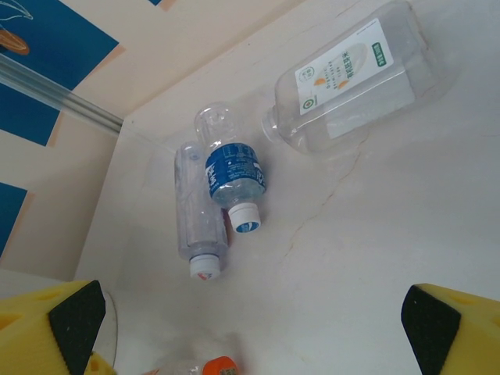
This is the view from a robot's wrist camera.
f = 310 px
If the blue-label bottle at column 235, row 176 were picked up and set down at the green-and-white-label bottle at column 355, row 74, it would have traveled across the image to the right.
The answer for where the blue-label bottle at column 235, row 176 is vertically in the image relative to the green-and-white-label bottle at column 355, row 74 is down.
